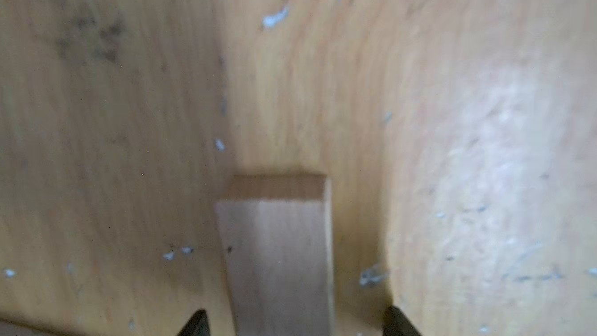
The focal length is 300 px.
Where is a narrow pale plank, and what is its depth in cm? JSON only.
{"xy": [271, 211], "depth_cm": 7.6}
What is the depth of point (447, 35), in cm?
6.8
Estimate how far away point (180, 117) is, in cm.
8.4
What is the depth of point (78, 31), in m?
0.081
